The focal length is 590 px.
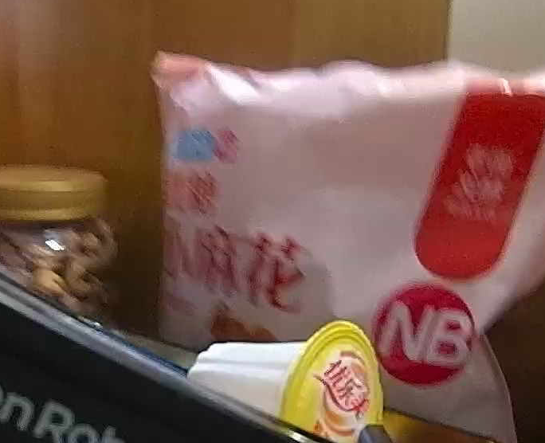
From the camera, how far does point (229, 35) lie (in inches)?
13.81

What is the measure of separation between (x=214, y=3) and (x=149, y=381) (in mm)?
331

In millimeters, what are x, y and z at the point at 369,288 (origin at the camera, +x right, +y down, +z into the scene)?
(42, 29, 252)

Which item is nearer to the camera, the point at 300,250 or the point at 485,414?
the point at 485,414

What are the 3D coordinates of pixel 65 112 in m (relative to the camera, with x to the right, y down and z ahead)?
(-0.149, -0.081, 0.407)

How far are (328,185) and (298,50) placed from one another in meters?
0.11

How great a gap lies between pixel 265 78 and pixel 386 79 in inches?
2.63

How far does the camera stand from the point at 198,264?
30.1 cm

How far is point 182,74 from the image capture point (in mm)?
334

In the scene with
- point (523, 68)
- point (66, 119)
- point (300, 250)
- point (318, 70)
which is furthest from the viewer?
point (66, 119)

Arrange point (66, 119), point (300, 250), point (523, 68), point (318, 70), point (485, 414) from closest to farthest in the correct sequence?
1. point (485, 414)
2. point (300, 250)
3. point (523, 68)
4. point (318, 70)
5. point (66, 119)

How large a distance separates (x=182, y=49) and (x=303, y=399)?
287 mm

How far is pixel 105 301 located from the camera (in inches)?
14.72

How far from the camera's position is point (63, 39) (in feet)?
1.31

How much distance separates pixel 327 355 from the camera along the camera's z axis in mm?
136

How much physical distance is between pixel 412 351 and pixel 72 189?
0.21 meters

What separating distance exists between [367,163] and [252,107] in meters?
0.07

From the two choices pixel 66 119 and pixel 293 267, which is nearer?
pixel 293 267

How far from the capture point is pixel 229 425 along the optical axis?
0.209ft

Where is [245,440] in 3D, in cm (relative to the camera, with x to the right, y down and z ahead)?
(-0.3, 2.5, 6.6)

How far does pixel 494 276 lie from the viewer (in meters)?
0.24

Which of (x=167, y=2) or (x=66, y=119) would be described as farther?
(x=66, y=119)

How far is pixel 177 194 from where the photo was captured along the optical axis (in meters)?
0.32
